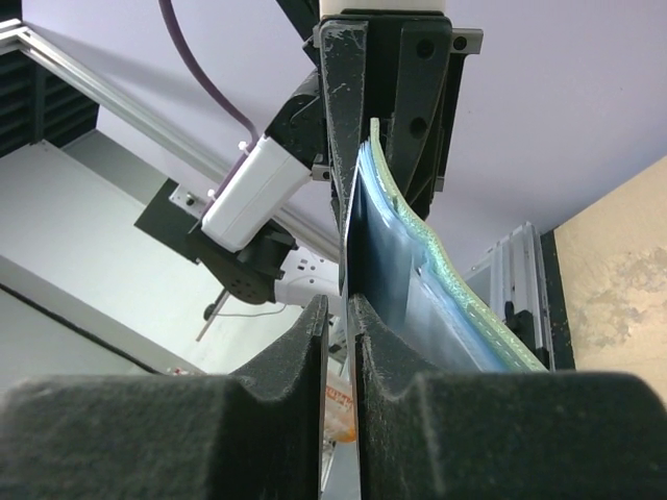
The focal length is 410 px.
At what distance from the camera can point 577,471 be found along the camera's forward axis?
0.029 m

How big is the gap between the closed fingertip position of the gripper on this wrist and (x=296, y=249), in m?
0.372

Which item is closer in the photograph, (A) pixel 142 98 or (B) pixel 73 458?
(B) pixel 73 458

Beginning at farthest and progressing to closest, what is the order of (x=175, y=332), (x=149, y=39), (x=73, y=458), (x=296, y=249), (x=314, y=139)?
(x=175, y=332) > (x=149, y=39) > (x=296, y=249) > (x=314, y=139) > (x=73, y=458)

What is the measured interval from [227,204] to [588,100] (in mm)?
500

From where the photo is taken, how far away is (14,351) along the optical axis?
8.068 feet

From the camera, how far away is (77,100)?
115.95 inches

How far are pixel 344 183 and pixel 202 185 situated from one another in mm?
1043

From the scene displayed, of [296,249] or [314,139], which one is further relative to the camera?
[296,249]

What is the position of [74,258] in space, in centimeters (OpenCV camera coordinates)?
(-175.5, 2.2, 267.0)

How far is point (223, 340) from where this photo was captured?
288.5 centimetres

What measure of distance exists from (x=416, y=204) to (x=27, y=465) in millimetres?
206

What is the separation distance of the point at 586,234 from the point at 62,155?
11.388 feet

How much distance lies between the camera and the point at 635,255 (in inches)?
19.15

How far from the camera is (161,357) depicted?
275.1 cm

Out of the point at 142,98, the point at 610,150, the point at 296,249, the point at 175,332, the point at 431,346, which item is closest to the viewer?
the point at 431,346

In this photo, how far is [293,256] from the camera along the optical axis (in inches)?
20.03

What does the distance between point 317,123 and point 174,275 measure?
2.878 m

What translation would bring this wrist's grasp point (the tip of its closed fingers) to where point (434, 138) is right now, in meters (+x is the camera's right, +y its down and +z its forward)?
(0.048, -0.074, 0.053)

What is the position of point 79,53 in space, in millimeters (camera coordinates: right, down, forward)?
(-468, -363, 725)

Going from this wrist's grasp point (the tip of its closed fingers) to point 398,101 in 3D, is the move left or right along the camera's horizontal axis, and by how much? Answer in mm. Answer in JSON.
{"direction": "right", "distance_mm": 27}

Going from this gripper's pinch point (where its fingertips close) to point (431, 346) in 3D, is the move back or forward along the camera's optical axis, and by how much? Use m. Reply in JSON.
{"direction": "back", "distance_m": 0.032}

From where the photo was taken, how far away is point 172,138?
30.39 inches

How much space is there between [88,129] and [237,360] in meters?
2.229

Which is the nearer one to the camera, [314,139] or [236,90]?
[314,139]

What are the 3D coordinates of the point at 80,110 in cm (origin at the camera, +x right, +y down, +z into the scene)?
(-195.6, -109.0, 304.2)

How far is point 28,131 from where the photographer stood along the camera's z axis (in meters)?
2.753
